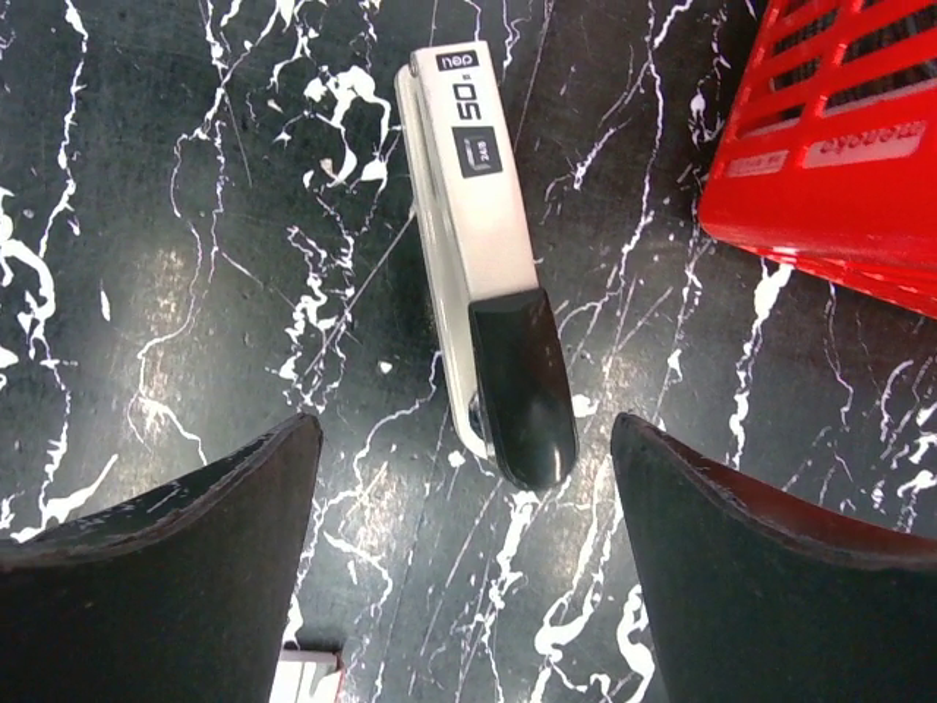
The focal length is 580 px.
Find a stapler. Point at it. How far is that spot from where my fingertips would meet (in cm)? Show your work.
Where the fingertips would meet: pixel (467, 432), depth ≈ 14.9 cm
Stapler: pixel (495, 325), depth ≈ 17.4 cm
Forward = object depth - fingertip depth = 17.4 - 14.9 = 2.5 cm
Right of the fingertips ≈ 0.8 cm
Down from the fingertips ≈ -2.9 cm
Distance = √(forward² + right² + down²) = √(2.5² + 0.8² + (-2.9)²) = 3.9 cm
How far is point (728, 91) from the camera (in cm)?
22.9
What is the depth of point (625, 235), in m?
0.233
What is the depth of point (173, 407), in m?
0.215
